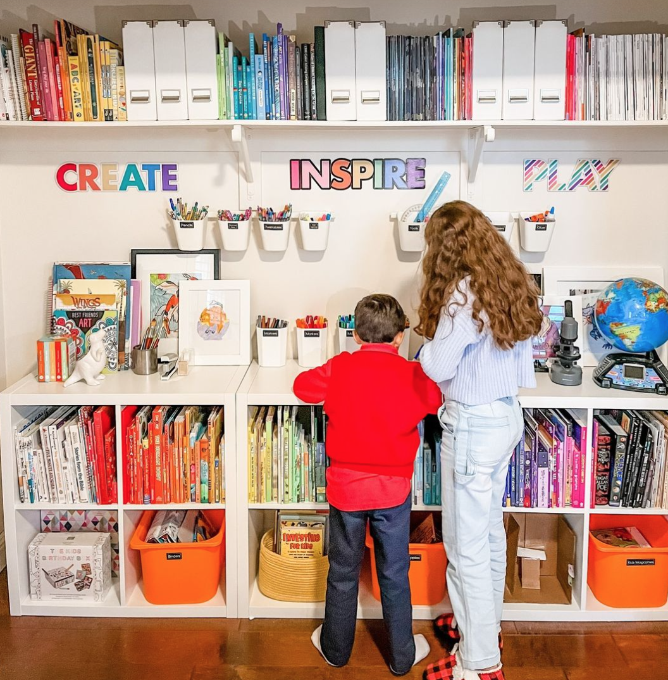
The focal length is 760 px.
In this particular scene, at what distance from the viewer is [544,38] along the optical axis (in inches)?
95.2

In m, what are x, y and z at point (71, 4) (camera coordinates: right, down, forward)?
(-0.91, -1.16, 2.63)

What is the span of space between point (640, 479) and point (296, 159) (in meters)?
1.59

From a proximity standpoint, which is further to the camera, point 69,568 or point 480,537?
point 69,568

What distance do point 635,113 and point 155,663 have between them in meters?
2.30

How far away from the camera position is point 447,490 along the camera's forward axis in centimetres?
212

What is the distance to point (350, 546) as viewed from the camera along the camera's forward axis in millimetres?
2199

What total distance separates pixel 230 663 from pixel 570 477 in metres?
1.21

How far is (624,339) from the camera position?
250 centimetres

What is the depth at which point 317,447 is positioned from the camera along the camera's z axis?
8.10 feet

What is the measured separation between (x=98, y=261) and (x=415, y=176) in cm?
120

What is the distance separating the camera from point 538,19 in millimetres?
2584

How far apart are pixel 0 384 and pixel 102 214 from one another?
2.38 feet

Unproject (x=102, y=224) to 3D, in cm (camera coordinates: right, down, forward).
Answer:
(-85, -42, 278)

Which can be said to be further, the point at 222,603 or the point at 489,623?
the point at 222,603

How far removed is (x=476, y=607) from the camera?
212 centimetres

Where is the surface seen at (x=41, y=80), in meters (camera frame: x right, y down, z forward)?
(-0.97, -0.86, 2.51)

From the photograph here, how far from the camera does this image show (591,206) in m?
2.74

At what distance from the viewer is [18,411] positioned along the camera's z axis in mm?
2482

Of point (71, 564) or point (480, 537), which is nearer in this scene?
point (480, 537)

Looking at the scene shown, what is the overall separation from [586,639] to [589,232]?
1.39 metres
